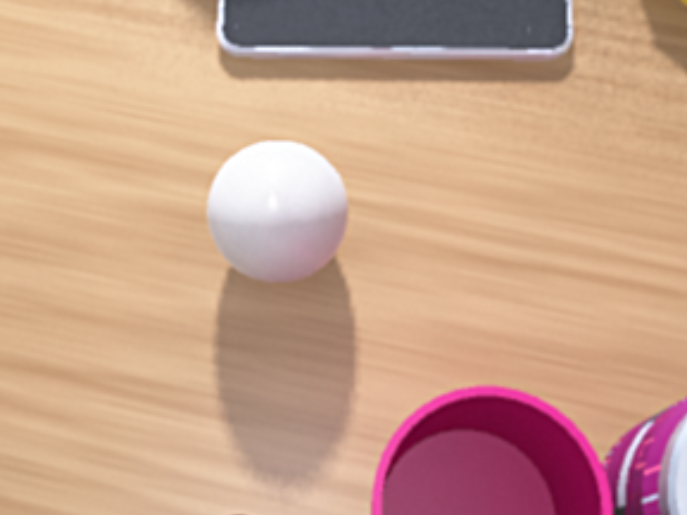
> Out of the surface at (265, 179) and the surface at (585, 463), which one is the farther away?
surface at (265, 179)
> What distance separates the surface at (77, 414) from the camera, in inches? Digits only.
17.7
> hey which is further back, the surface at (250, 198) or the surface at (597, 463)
surface at (250, 198)
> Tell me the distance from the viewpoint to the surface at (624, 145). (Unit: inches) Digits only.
18.8
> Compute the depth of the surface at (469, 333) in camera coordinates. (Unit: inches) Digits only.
17.9
